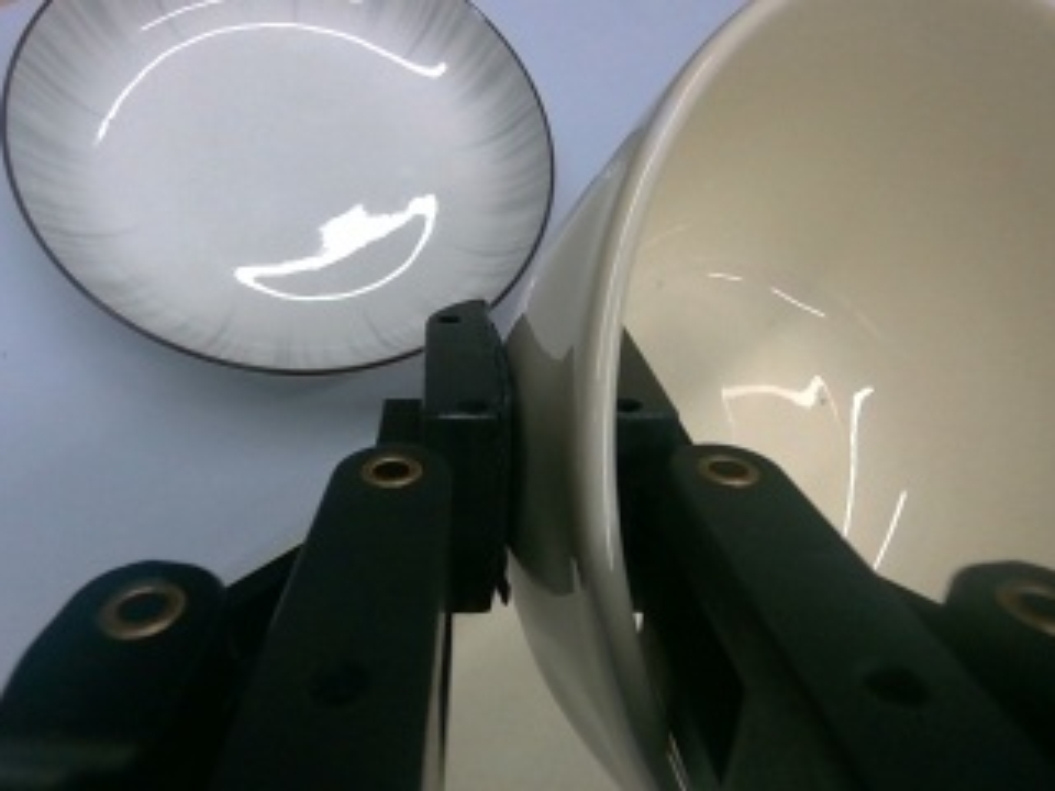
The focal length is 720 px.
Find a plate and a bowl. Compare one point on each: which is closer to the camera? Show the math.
Plate: pixel (281, 153), depth ≈ 26.7 cm
Bowl: pixel (855, 173), depth ≈ 12.8 cm
Comparison: 12.8 < 26.7
Closer: bowl
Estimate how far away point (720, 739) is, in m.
0.061
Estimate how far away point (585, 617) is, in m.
0.075
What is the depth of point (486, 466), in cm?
8.2
